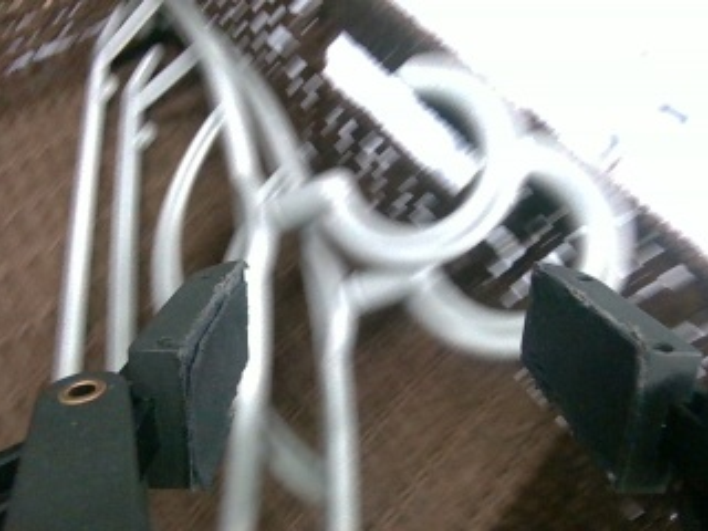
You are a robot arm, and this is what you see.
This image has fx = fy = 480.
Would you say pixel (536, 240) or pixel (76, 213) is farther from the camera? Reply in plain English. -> Comparing pixel (536, 240) with pixel (76, 213), the object at greater depth is pixel (76, 213).
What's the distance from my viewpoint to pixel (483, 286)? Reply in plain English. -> In camera coordinates, pixel (483, 286) has a depth of 21.0 cm.
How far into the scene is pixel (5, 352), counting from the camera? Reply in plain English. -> Relative to the camera, pixel (5, 352) sits at a depth of 19.5 cm.
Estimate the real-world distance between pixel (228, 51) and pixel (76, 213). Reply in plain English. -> Taking depth into account, pixel (228, 51) and pixel (76, 213) are 10.7 cm apart.
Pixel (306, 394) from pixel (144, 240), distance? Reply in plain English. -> Going straight from pixel (306, 394) to pixel (144, 240) covers 10.5 cm.
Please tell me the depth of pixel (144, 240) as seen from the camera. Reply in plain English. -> Pixel (144, 240) appears at a camera distance of 22.6 cm.
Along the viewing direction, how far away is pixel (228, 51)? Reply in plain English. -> From the viewpoint of this photo, pixel (228, 51) is 23.5 cm away.
